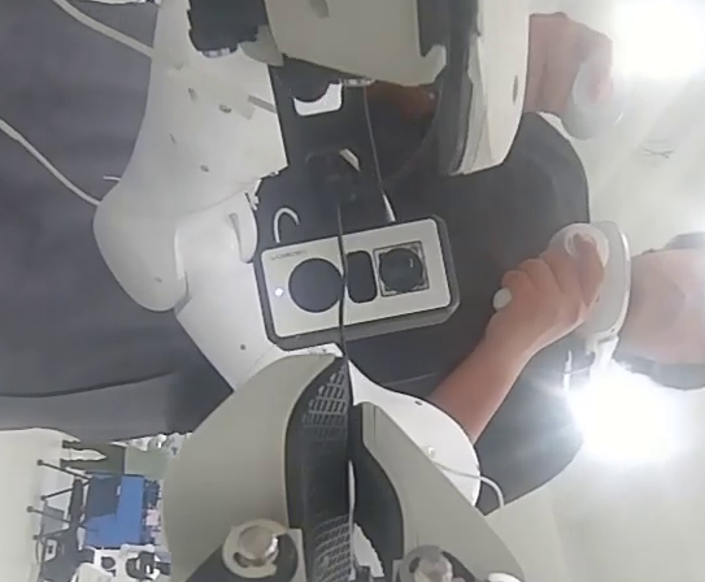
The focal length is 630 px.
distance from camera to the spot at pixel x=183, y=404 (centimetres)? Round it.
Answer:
Approximately 66 cm
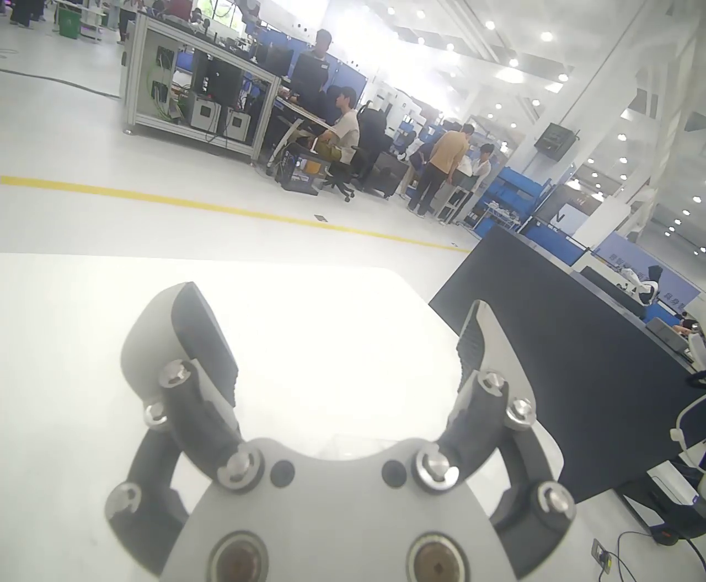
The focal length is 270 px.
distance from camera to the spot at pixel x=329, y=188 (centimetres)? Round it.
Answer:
Approximately 381 cm
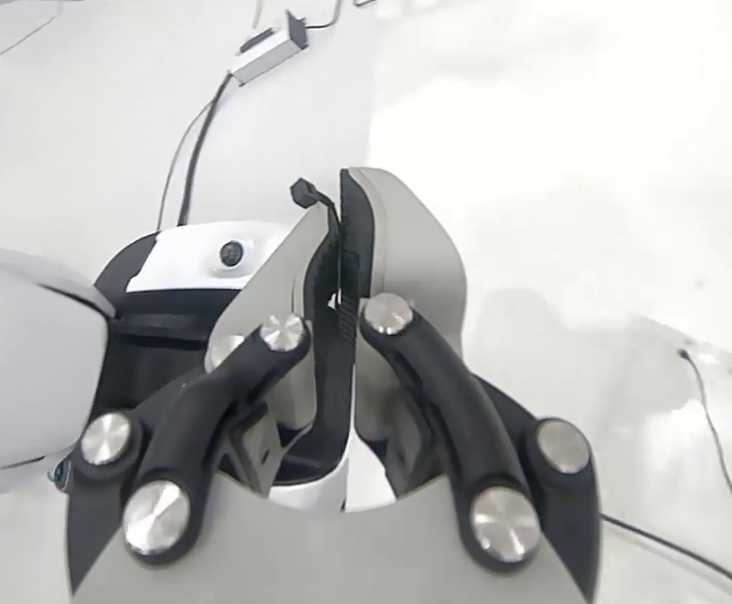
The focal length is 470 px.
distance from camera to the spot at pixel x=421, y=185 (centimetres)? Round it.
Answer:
Approximately 33 cm
